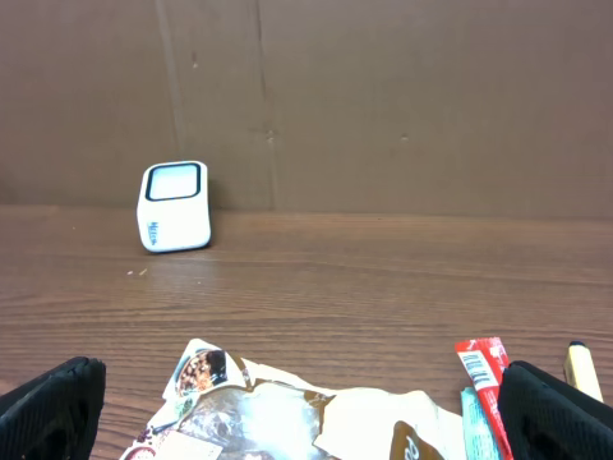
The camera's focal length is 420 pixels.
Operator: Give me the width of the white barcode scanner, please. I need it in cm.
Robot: 8.8cm.
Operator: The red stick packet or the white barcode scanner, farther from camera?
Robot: The white barcode scanner.
